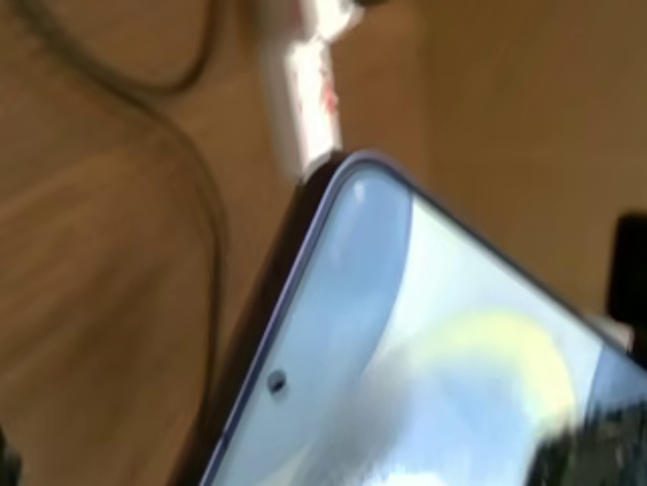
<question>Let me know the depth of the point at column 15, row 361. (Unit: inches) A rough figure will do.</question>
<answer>11</answer>
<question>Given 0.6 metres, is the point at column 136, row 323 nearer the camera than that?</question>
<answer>yes</answer>
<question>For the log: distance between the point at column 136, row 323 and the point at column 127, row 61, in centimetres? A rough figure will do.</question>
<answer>14</answer>
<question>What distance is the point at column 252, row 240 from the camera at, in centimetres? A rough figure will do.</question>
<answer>46</answer>
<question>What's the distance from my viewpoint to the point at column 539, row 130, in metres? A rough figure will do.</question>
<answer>0.80</answer>
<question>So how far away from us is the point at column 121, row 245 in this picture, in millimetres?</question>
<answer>340</answer>
